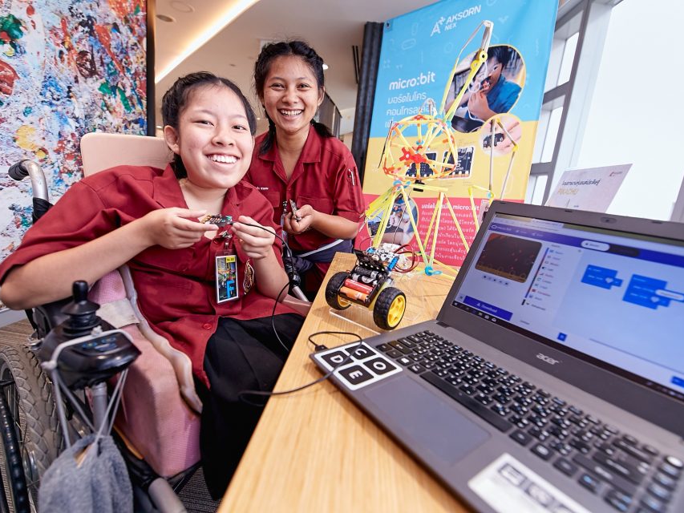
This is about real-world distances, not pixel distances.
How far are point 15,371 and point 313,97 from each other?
122 centimetres

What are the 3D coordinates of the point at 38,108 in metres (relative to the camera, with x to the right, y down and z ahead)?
(-1.70, -0.83, 1.79)

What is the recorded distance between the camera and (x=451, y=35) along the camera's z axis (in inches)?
96.6

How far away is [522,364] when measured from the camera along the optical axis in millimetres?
513

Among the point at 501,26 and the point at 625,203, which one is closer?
the point at 625,203

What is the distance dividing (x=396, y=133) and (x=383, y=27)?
248 centimetres

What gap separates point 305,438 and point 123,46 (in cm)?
305

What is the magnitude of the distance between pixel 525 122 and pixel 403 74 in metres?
1.13

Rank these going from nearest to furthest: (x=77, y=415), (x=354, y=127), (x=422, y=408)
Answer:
1. (x=422, y=408)
2. (x=77, y=415)
3. (x=354, y=127)

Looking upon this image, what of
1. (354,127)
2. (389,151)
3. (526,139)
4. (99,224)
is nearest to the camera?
(99,224)

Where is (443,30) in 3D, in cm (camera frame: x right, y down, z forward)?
(79, -176, 250)

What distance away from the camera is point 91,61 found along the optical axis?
2084mm

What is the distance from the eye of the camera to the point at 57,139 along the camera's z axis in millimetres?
1926

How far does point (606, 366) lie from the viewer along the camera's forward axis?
1.46 feet

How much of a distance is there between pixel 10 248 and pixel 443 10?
131 inches

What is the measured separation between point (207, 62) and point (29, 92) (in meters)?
3.74

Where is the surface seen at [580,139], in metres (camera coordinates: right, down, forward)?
(1.69, -0.84, 2.30)

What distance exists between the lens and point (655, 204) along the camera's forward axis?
168 centimetres

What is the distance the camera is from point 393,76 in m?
2.82

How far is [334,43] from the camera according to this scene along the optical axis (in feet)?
11.6

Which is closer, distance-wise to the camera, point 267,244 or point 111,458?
point 111,458

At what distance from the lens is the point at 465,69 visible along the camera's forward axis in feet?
7.56

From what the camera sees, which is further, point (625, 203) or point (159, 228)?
point (625, 203)
